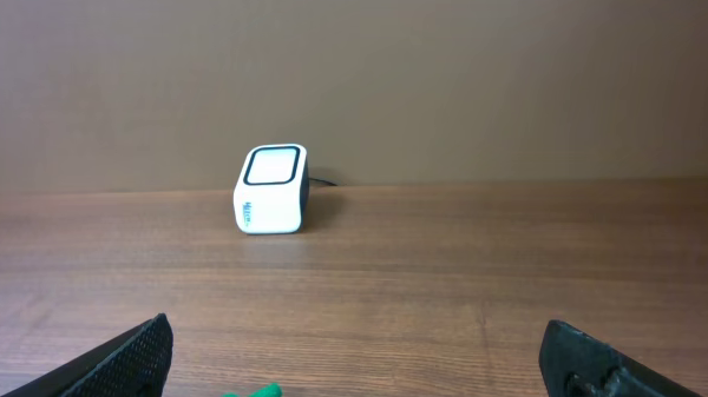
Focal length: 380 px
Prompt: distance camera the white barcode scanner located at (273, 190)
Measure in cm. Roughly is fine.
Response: 50 centimeters from the camera.

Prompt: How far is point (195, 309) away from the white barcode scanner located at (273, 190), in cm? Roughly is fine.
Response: Approximately 17 centimeters.

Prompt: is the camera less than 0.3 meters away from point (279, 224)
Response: No.

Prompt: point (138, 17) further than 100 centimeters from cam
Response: No.

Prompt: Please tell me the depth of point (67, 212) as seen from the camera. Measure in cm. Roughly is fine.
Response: About 63 centimeters.

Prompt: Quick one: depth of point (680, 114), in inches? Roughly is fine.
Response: About 21 inches.

